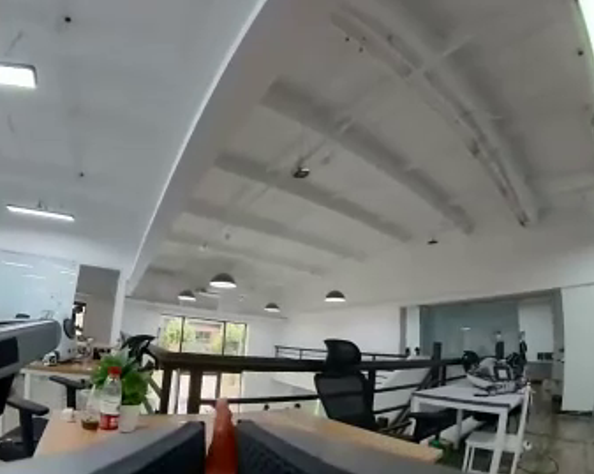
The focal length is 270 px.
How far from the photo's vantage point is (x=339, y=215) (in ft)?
17.757

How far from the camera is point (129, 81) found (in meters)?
2.412

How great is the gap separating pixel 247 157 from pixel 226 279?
89.88 inches

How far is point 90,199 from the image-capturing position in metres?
4.418

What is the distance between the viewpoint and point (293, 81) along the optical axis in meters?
2.733

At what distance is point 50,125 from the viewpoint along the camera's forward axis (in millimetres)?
2615

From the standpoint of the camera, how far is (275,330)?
293.56 inches

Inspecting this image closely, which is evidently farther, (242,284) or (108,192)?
(242,284)

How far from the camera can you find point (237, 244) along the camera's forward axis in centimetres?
630.5

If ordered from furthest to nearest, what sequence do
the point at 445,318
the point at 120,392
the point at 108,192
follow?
the point at 445,318, the point at 108,192, the point at 120,392

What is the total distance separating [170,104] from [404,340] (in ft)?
21.660

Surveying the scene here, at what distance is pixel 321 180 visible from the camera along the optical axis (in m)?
4.439

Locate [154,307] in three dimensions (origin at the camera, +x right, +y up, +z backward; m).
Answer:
(-3.771, -1.829, -6.260)

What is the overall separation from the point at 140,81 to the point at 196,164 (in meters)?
1.824

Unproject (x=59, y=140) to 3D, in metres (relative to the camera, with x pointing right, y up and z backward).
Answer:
(-3.269, 1.620, -2.879)

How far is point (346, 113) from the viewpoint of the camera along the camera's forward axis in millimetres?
3140

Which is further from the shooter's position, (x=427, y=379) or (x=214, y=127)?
(x=427, y=379)

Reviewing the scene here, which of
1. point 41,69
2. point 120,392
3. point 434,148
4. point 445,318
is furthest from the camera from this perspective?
point 445,318

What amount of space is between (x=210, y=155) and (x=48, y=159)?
3867mm

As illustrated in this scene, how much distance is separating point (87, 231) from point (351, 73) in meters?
5.400

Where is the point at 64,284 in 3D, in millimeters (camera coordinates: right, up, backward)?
(-4547, -782, -3932)

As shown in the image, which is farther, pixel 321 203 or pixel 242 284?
pixel 242 284

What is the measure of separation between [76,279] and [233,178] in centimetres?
376.7
